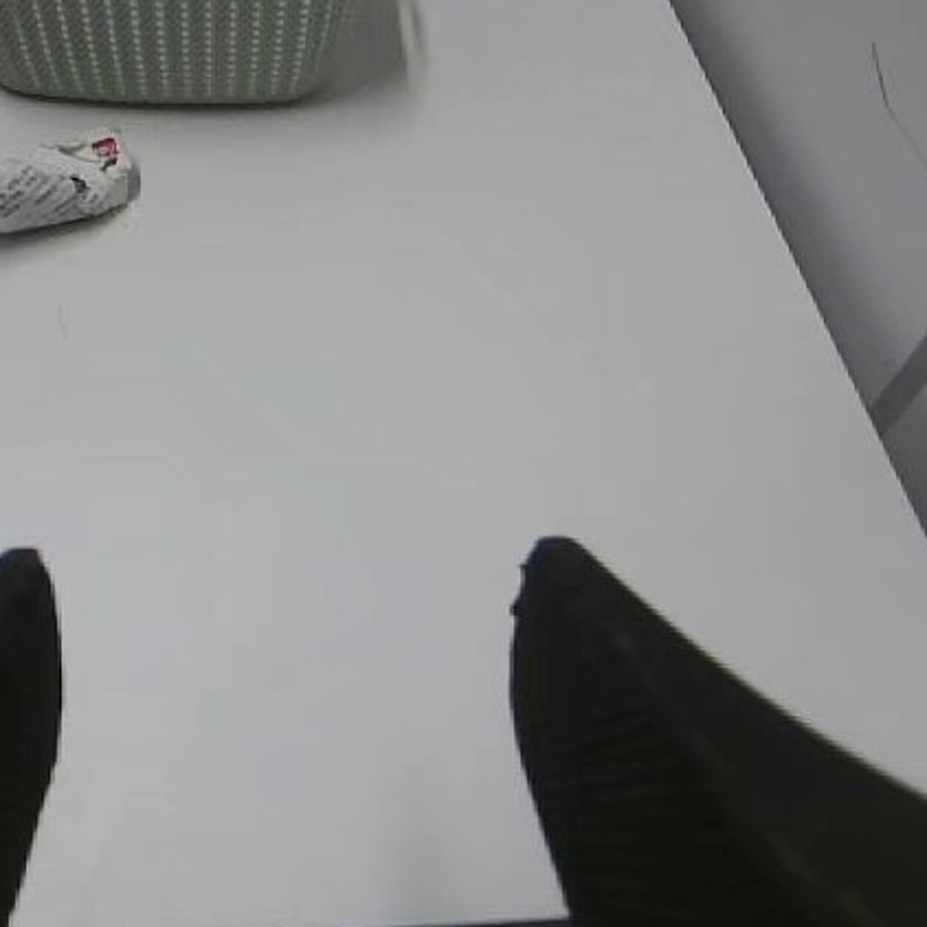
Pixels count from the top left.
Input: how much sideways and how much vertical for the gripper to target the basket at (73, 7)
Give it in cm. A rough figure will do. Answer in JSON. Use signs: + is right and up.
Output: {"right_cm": -9, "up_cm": 4}
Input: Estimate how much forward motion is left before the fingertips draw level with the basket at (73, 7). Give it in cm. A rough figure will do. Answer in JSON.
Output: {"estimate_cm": 40}
